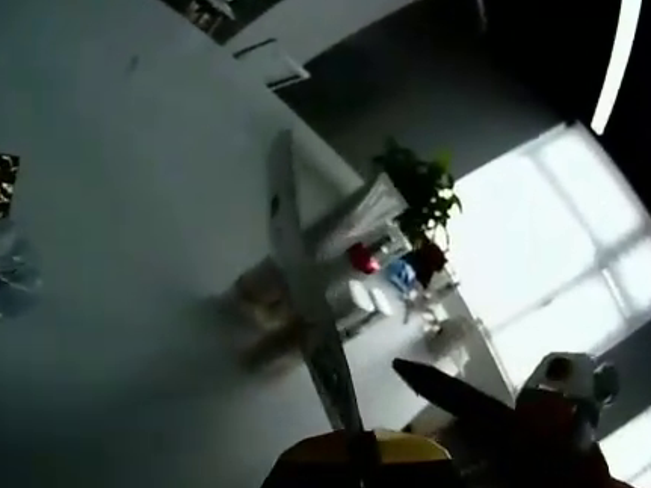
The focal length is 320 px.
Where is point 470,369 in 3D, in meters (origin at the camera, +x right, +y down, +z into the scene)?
(1.030, 0.870, 1.974)

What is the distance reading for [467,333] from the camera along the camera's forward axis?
0.885 m

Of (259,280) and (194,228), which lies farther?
(194,228)

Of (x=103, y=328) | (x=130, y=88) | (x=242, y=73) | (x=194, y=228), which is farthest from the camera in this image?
(x=242, y=73)

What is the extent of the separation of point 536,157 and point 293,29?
228.2 cm

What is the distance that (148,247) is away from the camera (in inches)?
9.64

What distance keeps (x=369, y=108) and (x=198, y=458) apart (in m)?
3.017

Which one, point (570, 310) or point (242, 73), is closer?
point (242, 73)

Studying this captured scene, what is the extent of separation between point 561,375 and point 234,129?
0.633 meters

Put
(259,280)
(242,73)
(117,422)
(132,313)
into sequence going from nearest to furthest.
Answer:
1. (117,422)
2. (132,313)
3. (259,280)
4. (242,73)

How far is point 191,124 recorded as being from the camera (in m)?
0.437

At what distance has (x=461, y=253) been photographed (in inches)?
90.34

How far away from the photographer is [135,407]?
15.4cm

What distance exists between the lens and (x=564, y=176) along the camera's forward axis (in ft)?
6.670

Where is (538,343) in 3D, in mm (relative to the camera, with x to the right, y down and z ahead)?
(1556, 682, 1875)

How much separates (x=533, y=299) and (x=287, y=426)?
2333mm

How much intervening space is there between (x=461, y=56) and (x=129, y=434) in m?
3.402

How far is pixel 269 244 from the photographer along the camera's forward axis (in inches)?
17.30

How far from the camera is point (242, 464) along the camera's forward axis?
188 mm

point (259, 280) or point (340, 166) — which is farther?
point (340, 166)

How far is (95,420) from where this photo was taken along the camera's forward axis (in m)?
0.126

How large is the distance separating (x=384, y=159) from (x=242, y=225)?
0.768 meters

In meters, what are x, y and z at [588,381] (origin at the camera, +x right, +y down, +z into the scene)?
(0.217, 0.105, 0.179)
